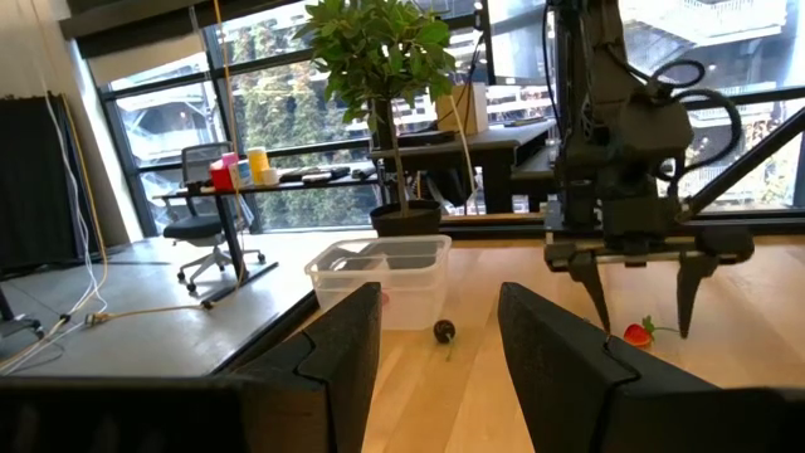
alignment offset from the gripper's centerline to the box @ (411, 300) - Left: 5 millimetres and down: 183 millimetres.
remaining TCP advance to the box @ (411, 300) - 324 millimetres.
